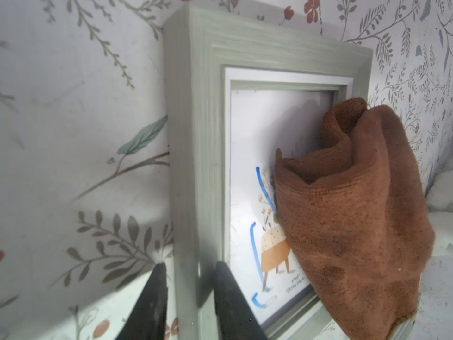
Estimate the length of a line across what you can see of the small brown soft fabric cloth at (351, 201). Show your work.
Actual size ≈ 16.0 cm
Opposite edges: (322, 124), (398, 323)
Apparent size = √((398 − 322)² + (323 − 124)²) = 213 px
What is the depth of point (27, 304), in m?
0.076
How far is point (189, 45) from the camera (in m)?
0.079
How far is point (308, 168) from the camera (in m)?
0.122
